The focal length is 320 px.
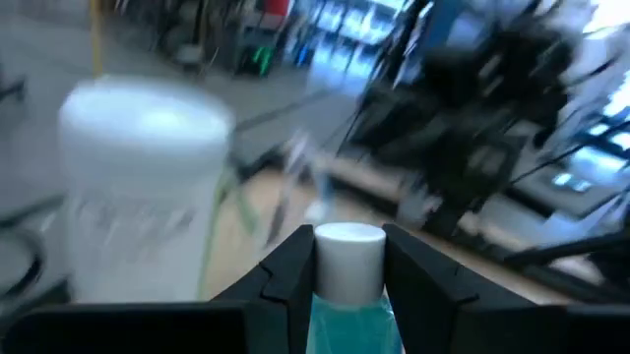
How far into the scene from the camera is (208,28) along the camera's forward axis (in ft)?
13.66

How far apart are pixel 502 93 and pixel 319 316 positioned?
1.017ft

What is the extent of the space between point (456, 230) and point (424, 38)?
0.66 meters

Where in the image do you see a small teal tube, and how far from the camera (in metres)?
[350,314], 0.100 metres

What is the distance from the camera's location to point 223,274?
38.4 cm

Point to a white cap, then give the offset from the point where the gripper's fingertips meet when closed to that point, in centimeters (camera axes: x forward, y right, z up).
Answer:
(348, 258), offset (-2.0, -0.1, -0.3)

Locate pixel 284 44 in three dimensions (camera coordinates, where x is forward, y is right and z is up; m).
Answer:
(5.353, -0.548, 2.282)

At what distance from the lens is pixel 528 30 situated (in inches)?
11.30

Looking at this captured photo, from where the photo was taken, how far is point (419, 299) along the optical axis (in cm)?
7.5

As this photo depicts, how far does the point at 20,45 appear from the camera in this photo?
311.0 cm

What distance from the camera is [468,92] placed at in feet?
0.96

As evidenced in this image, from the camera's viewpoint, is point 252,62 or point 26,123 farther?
point 252,62

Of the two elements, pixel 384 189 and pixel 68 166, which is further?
pixel 384 189

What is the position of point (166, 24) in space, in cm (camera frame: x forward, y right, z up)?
(404.9, -193.2, 200.2)

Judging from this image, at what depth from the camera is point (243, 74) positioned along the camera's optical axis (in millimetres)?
4627

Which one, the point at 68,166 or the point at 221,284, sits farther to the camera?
the point at 221,284

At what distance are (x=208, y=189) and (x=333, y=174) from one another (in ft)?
1.60

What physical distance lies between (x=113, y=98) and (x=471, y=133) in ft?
0.89

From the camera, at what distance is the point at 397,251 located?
8.8 centimetres
